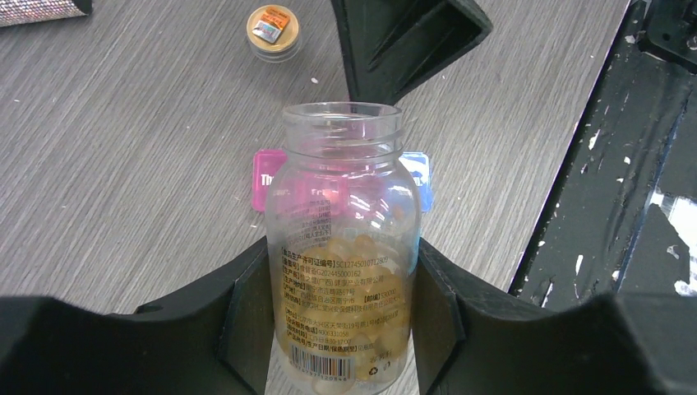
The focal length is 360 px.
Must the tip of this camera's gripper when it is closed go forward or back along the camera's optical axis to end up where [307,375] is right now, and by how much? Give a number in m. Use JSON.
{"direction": "back", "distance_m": 0.040}

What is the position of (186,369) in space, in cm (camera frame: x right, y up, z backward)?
(-2.8, -3.0, -6.1)

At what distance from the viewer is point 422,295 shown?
0.11m

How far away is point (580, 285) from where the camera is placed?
0.802 ft

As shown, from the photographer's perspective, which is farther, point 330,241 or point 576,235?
point 576,235

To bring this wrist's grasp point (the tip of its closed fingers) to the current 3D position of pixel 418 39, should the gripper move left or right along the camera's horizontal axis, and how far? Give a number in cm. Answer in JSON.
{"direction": "right", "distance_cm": 3.4}

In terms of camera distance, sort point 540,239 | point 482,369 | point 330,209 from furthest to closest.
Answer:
1. point 540,239
2. point 330,209
3. point 482,369

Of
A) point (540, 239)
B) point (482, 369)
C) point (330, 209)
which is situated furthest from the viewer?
point (540, 239)

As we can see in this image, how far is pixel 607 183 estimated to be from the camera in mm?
259

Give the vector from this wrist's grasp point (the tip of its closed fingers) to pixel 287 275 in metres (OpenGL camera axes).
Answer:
(-0.015, -0.004, 0.046)

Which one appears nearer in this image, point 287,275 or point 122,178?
point 287,275

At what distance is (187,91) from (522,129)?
247 millimetres

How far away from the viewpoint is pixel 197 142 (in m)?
0.25

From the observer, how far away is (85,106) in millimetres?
249

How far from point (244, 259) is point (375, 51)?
0.11 m

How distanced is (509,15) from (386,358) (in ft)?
0.93

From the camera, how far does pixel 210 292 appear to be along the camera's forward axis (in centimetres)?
8.4

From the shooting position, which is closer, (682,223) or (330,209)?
(330,209)

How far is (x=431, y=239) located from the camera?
9.69 inches

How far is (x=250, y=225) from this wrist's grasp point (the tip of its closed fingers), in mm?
111

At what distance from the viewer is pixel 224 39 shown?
0.865ft

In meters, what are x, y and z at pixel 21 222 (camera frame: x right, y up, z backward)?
(-0.216, -0.016, -0.233)

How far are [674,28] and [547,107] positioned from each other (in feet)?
0.40

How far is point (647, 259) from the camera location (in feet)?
0.81

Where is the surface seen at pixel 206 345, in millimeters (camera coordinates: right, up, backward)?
(-28, -29, -69)

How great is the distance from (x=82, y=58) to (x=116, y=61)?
0.02m

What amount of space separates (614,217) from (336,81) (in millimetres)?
225
